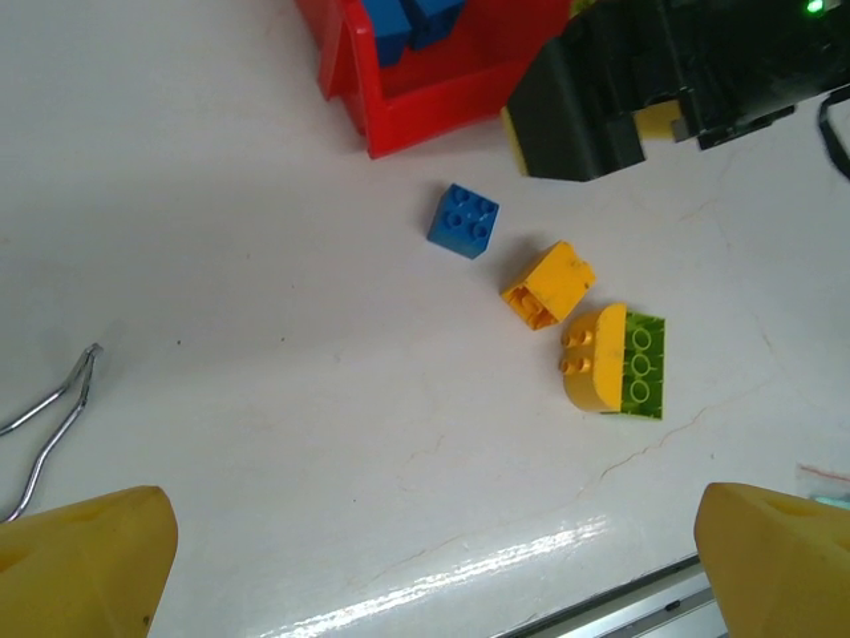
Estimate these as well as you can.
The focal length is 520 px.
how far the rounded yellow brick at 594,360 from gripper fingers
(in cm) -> 22.0 centimetres
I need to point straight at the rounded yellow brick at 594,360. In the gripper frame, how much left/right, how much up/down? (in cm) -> right by 9.2 centimetres / down by 7.6 centimetres
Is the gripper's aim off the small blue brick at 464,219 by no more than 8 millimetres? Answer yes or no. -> no
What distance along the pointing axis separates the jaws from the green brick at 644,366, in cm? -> 20.4 centimetres
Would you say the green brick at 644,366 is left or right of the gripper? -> right
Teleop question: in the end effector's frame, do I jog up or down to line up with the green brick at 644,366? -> down
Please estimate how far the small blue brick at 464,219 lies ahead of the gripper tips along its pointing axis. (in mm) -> 222 millimetres
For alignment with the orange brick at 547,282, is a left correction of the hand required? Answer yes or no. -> no
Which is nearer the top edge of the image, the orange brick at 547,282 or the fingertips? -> the orange brick at 547,282
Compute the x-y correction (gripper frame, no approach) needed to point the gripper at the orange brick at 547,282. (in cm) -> right by 6.6 centimetres / down by 3.7 centimetres
